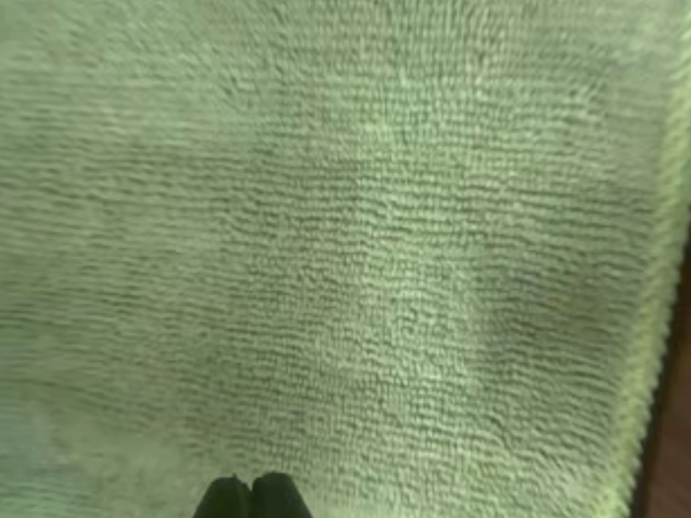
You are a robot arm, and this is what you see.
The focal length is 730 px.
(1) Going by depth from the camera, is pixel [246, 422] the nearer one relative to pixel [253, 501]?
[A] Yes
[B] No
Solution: [B]
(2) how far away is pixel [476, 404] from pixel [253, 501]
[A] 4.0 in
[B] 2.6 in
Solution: [B]
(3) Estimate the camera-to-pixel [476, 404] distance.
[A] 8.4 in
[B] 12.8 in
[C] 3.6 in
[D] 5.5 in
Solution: [D]
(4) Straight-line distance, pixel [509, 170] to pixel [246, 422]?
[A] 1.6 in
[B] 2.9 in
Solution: [B]
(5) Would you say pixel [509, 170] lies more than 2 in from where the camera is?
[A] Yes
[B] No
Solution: [A]
